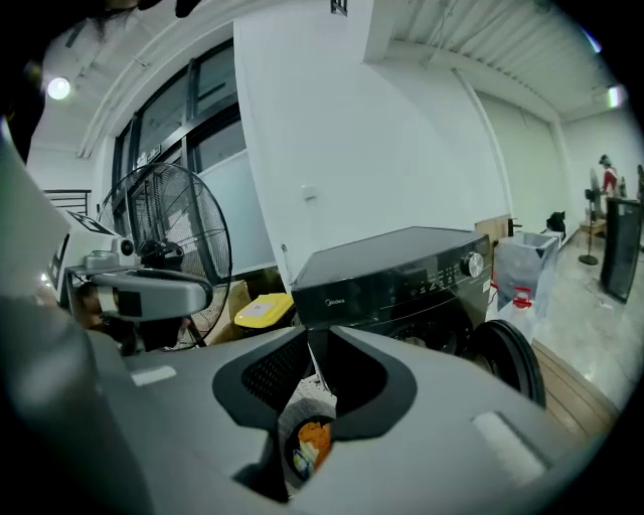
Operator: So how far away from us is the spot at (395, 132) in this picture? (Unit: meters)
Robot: 0.880 m.
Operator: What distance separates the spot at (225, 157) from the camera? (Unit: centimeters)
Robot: Maybe 135.0 cm.
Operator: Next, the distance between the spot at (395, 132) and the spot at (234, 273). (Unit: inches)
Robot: They're about 78.6 in apart.
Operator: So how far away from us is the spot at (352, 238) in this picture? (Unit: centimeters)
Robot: The spot at (352, 238) sits about 107.4 cm away.
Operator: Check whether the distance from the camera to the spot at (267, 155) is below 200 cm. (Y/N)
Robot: Y
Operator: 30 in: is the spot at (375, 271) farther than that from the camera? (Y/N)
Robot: N
